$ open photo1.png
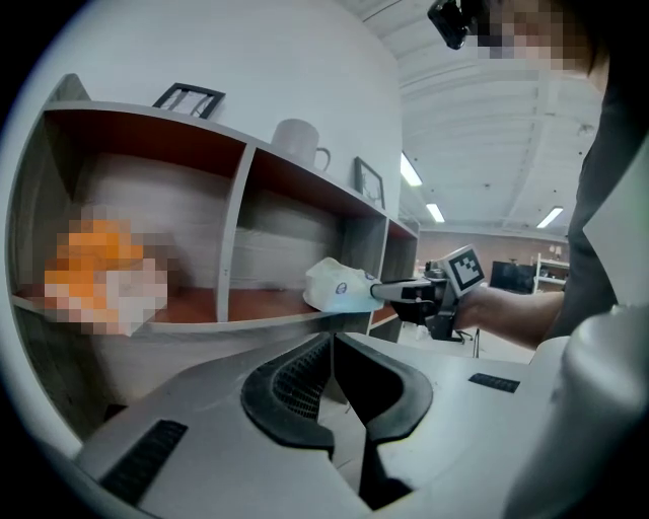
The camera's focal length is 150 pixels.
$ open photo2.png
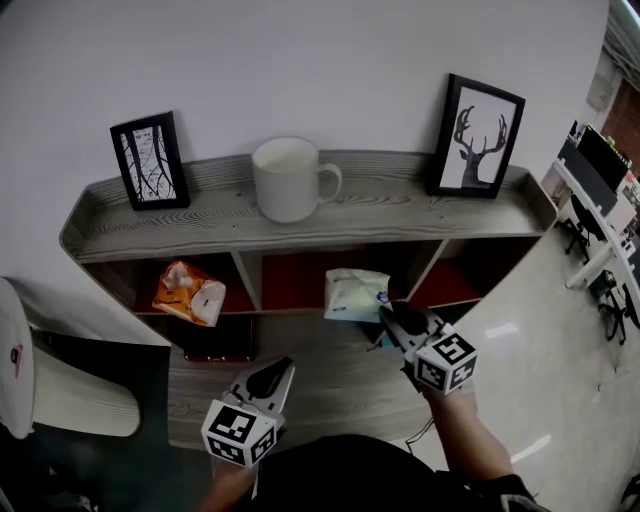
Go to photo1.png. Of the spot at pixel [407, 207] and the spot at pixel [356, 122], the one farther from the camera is the spot at pixel [407, 207].
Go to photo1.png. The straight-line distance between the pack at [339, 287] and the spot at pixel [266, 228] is 188mm.
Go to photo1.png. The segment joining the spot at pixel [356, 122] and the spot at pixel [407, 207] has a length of 4020mm.
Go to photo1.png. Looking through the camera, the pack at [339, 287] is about 240mm away.
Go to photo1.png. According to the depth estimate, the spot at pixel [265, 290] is 298mm from the camera.
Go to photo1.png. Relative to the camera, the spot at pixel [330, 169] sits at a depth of 375mm.
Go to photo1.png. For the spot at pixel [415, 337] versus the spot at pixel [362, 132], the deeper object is the spot at pixel [415, 337].
